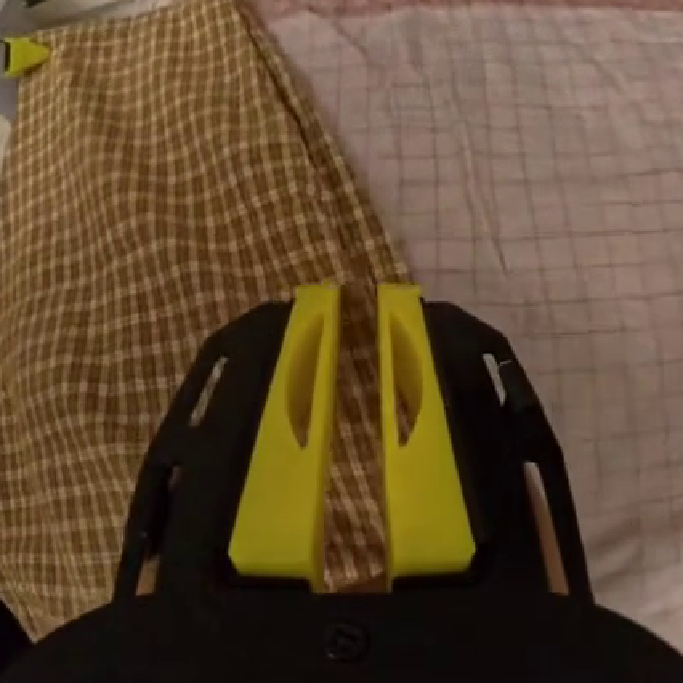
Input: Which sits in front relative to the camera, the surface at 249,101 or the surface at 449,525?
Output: The surface at 449,525, I think.
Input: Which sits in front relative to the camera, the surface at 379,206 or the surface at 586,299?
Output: The surface at 586,299, I think.
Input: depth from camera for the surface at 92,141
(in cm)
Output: Estimated at 25 cm.
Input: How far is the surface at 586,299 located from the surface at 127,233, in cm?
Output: Just about 25 cm.
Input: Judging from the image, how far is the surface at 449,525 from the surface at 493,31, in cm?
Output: roughly 30 cm
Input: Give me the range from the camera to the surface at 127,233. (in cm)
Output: Maybe 23 cm.
